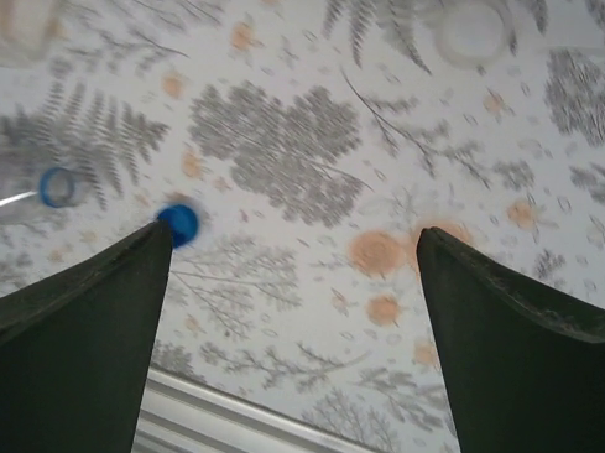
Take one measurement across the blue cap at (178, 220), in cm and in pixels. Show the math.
Physical span ≈ 2.9 cm
Endpoints: (170, 206), (190, 240)
Apparent span = √((190 − 170)² + (240 − 206)²) = 39 px
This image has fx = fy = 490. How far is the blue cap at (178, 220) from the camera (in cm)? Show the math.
Distance from the camera = focal length × physical span / apparent span = 490 × 2.9 / 39 = 36.4 cm
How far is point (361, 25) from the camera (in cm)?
29.7
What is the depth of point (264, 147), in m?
0.328
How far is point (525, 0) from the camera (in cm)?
26.8
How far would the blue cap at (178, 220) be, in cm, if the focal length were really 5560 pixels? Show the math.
Distance from the camera = focal length × physical span / apparent span = 5560 × 2.9 / 39 = 413.4 cm
